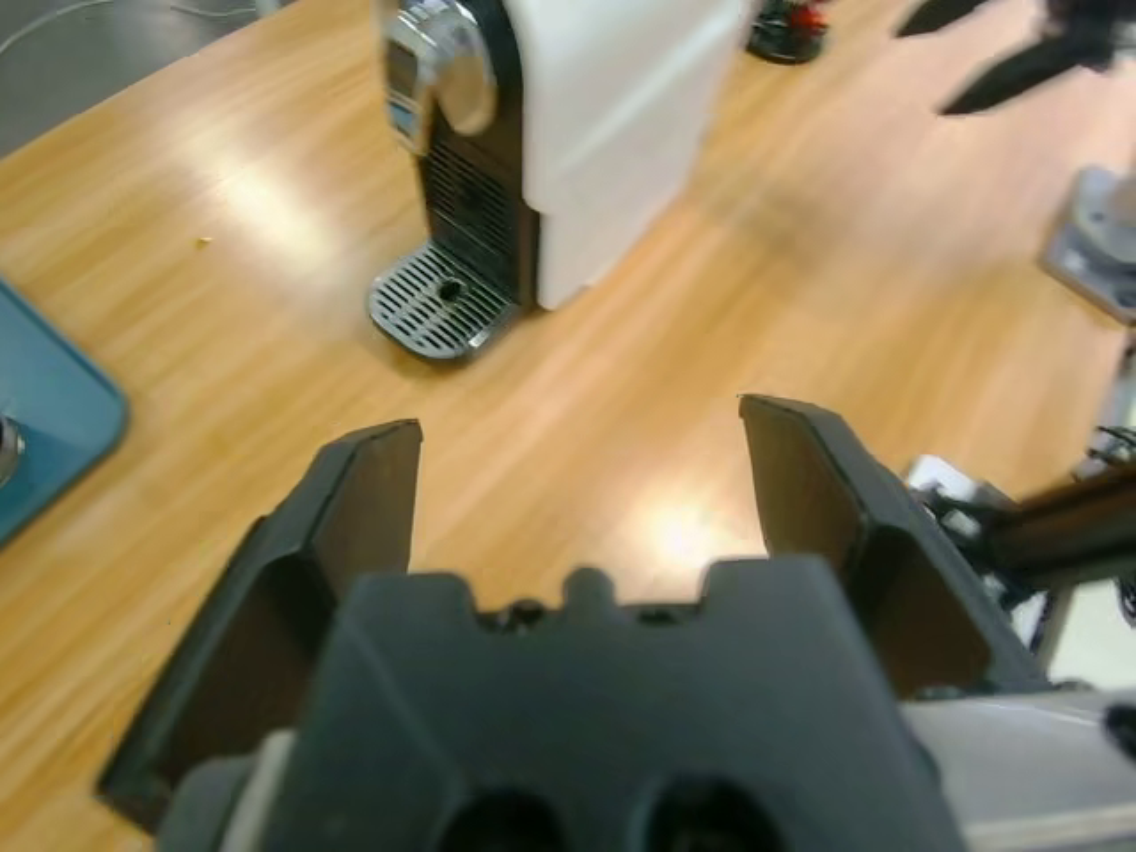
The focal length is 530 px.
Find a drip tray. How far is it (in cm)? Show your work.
Location: (432, 306)
Endpoints: (389, 271), (485, 345)
Apparent size = sqrt((485 - 389)**2 + (345 - 271)**2) = 121 px
True size ~ 8.4 cm
Distance = focal length * true size / apparent size = 530 * 8.4 / 121 = 36.8 cm
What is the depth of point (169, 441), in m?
0.32
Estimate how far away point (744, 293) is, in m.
0.41
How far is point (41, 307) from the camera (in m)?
0.34
